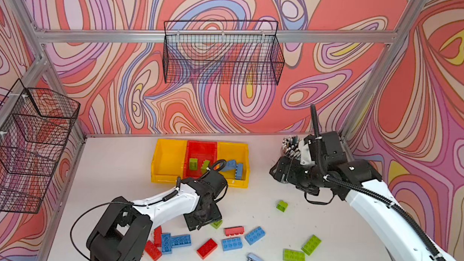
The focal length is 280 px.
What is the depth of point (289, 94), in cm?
114.5
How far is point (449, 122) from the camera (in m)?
0.746
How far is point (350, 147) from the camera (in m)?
1.254
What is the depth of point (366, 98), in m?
1.120
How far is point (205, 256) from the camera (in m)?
0.878
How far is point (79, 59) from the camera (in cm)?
101.0
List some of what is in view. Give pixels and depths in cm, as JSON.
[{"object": "green lego brick angled", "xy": [313, 243], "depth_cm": 89.6}, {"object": "green lego brick", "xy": [296, 257], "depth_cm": 86.8}, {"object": "red flat lego brick", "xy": [231, 231], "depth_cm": 94.1}, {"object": "red lego brick", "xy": [209, 246], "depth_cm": 89.4}, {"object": "blue lego brick", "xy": [232, 243], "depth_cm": 89.9}]
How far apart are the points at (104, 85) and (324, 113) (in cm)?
94.1
